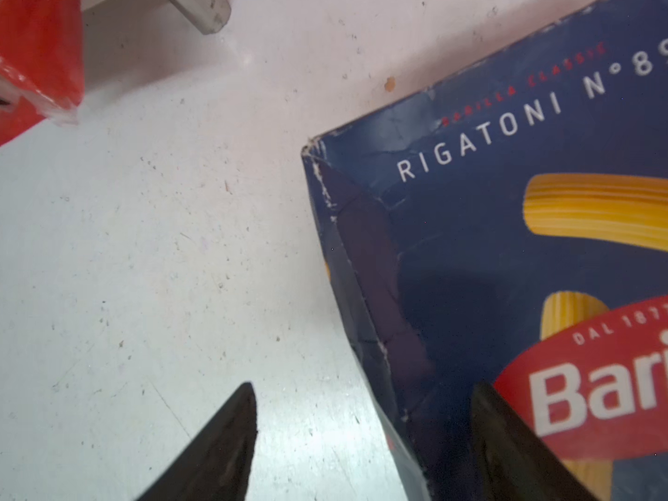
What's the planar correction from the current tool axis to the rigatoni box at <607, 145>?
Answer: Right: 75 millimetres; up: 64 millimetres
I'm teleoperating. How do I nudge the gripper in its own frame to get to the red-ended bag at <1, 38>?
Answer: Left: 122 millimetres; up: 92 millimetres; forward: 63 millimetres
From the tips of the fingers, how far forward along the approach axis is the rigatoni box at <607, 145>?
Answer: Roughly 29 millimetres
